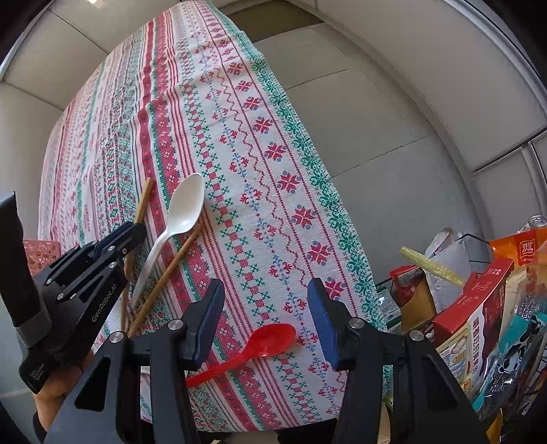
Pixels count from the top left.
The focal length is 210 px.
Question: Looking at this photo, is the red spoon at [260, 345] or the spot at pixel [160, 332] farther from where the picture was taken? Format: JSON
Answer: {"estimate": "red spoon at [260, 345]"}

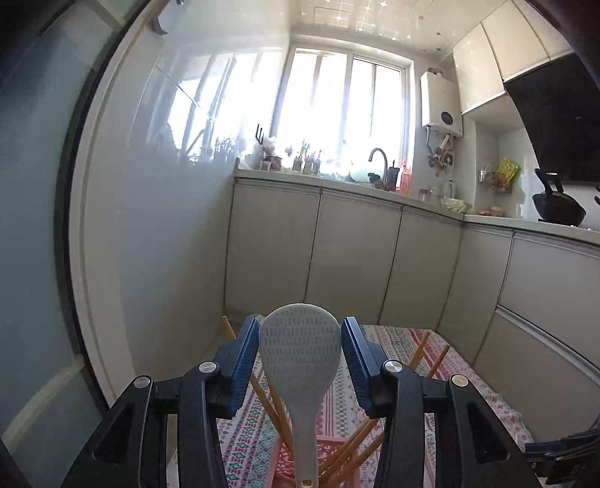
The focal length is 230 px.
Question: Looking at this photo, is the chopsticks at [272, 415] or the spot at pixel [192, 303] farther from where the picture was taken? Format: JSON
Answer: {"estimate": "spot at pixel [192, 303]"}

